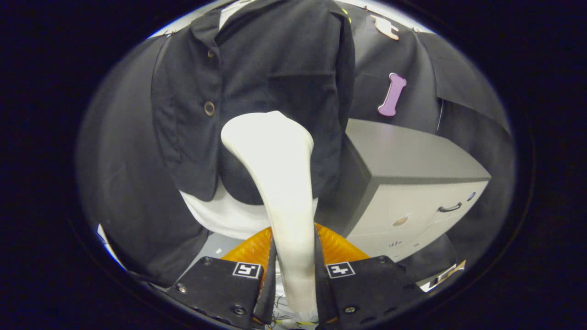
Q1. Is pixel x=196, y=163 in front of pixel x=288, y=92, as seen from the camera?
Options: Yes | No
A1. No

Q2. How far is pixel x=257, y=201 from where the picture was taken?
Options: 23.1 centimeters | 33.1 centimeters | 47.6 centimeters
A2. 23.1 centimeters

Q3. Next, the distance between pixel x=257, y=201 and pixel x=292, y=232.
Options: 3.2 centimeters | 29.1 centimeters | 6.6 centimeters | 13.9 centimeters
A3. 13.9 centimeters

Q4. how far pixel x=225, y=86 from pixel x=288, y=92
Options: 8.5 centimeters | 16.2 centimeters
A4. 8.5 centimeters

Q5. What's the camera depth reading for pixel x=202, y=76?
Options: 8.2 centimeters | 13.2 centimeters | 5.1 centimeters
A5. 13.2 centimeters

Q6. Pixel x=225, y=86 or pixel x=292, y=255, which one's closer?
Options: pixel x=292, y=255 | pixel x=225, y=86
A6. pixel x=292, y=255

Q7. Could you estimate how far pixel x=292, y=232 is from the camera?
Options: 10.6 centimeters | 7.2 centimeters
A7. 10.6 centimeters

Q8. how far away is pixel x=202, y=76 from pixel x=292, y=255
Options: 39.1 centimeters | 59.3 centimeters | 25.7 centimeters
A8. 25.7 centimeters

